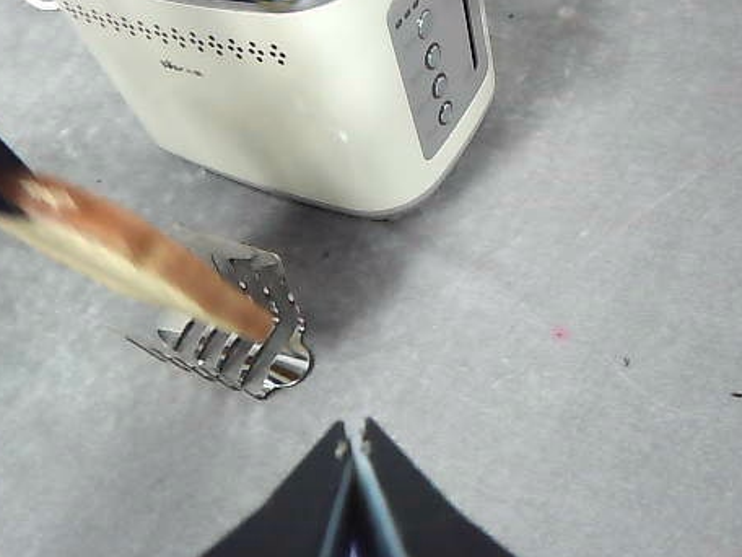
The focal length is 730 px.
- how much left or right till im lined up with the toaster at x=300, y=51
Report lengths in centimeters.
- The left-right offset of the toaster at x=300, y=51 with respect to the end effector is 2.6 cm left.
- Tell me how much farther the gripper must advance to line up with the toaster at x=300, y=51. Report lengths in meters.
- Only counting the approach direction, the toaster at x=300, y=51 is forward of the fingertip plane by 0.264 m.
